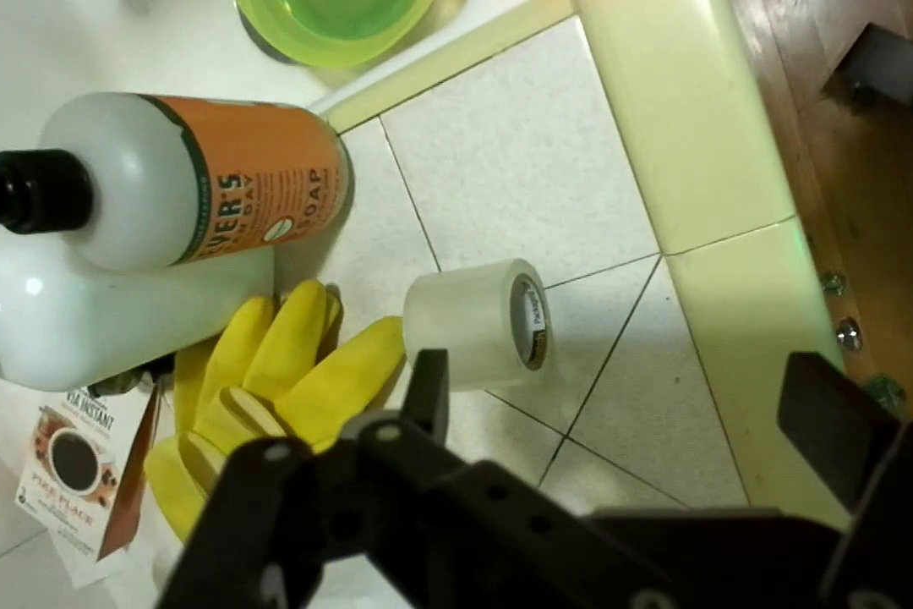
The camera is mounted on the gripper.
<question>To grasp the tape at pixel (474,307), what opening width is needed?
1: 70 millimetres 2: 328 millimetres 3: 152 millimetres</question>
<answer>1</answer>
<question>From the camera, how far is the tape at pixel (474,307)?
1: 400 millimetres 2: 260 millimetres</question>
<answer>2</answer>
<question>Camera-to-soap bottle at pixel (170,180) range?
1: 686 millimetres 2: 220 millimetres 3: 389 millimetres</question>
<answer>2</answer>
